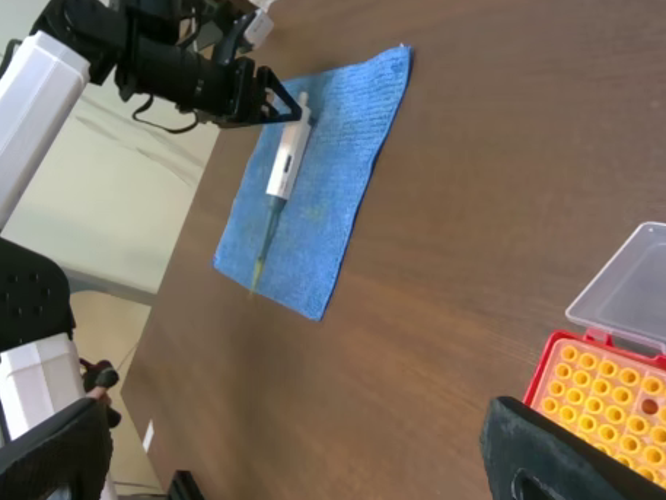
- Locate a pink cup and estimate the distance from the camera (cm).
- Not in frame.
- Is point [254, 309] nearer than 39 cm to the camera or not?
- No.
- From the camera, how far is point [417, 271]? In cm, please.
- 41.4 cm.
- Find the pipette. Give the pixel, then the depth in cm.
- [286, 163], 61.1 cm
